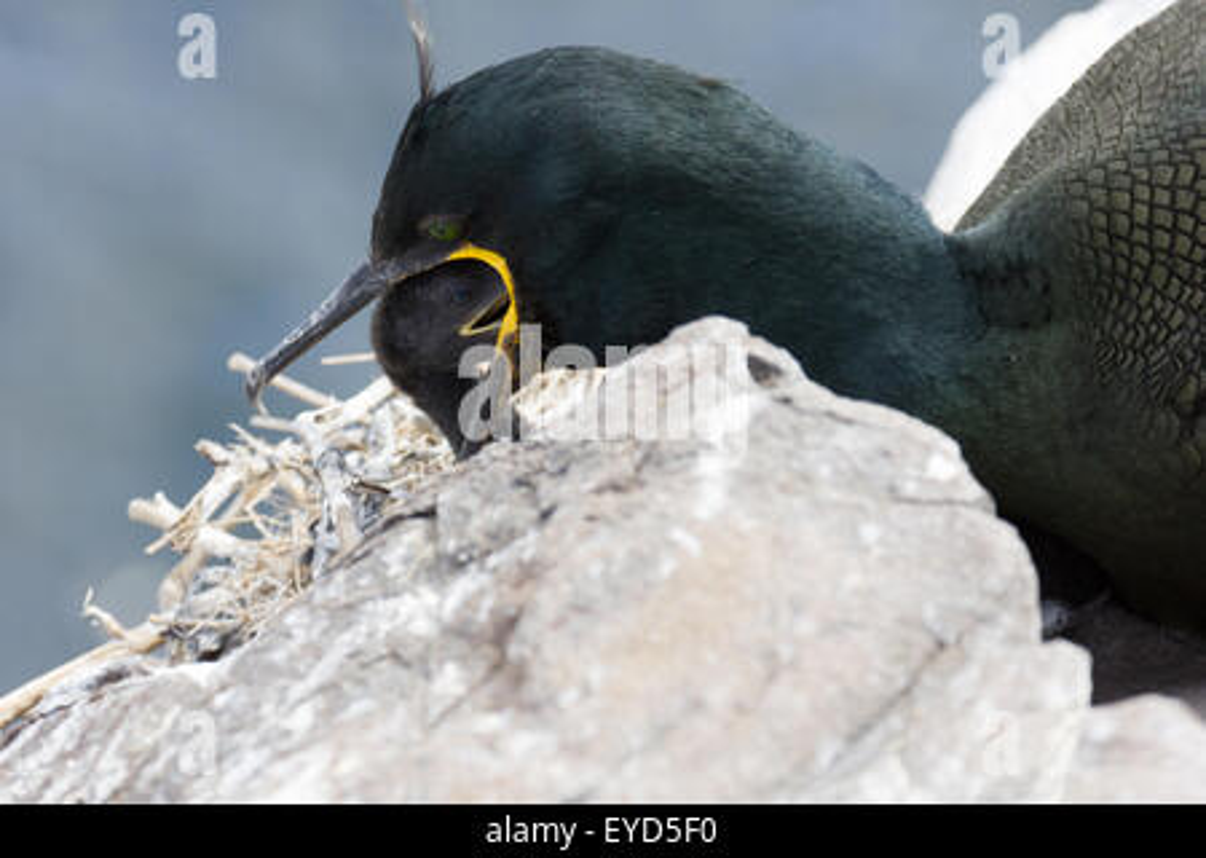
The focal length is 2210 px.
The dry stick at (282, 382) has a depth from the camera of 70 centimetres.
